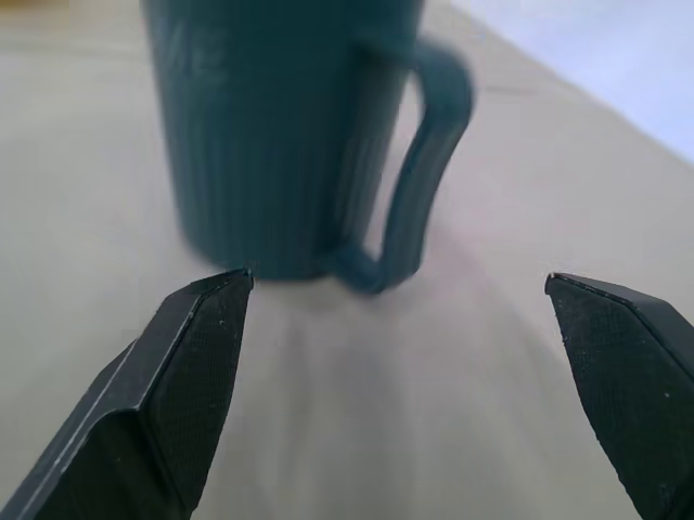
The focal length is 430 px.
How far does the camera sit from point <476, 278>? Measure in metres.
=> 0.155 m
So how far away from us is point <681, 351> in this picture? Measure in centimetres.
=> 6.3 cm
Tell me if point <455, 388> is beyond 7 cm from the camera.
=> Yes
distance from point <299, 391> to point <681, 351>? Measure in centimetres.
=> 8.7 cm
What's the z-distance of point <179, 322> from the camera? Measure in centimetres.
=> 6.9 cm
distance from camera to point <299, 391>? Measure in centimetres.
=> 11.9 cm
